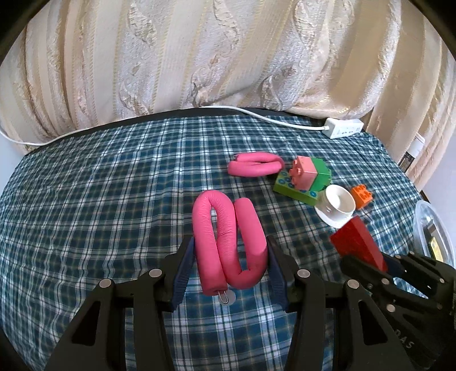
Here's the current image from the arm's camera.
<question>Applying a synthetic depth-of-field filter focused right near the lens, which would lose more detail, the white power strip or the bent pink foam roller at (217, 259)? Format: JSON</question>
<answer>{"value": "the white power strip"}</answer>
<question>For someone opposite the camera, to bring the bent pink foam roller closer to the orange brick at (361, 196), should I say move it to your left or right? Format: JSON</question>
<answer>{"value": "left"}</answer>
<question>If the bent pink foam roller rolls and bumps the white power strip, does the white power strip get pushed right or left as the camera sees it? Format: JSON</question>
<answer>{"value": "right"}</answer>
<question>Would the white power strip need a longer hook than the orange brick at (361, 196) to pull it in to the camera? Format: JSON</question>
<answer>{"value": "yes"}</answer>
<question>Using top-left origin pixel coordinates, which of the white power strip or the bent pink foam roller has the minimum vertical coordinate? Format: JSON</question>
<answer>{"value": "the white power strip"}</answer>
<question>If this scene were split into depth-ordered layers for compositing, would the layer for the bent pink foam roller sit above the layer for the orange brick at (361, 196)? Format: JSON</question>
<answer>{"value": "yes"}</answer>
